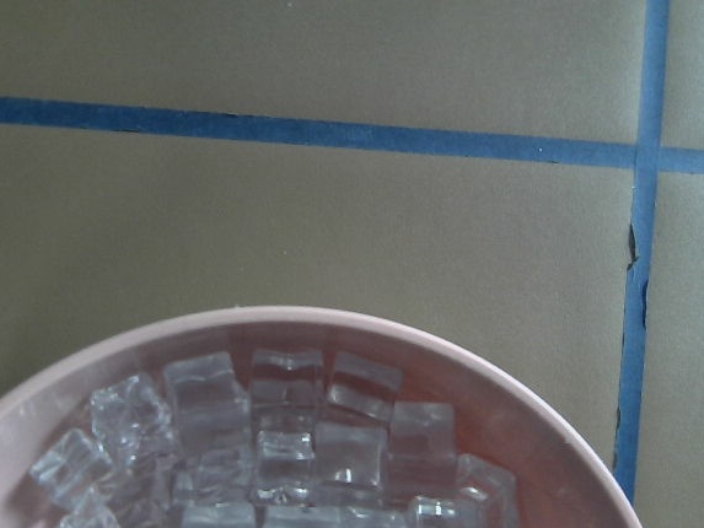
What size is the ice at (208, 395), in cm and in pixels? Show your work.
Actual size ≈ 2.9 cm
Opposite edges: (199, 357), (221, 447)
Apparent size = sqrt((221 - 199)^2 + (447 - 357)^2) = 93 px
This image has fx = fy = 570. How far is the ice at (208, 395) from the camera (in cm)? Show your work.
Distance = focal length * actual size / apparent size = 570 * 2.9 / 93 = 17.8 cm
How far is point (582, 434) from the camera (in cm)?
24.1
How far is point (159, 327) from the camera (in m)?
0.129
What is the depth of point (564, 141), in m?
0.235
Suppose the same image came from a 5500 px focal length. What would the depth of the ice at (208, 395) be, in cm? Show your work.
Distance = focal length * actual size / apparent size = 5500 * 2.9 / 93 = 171.5 cm
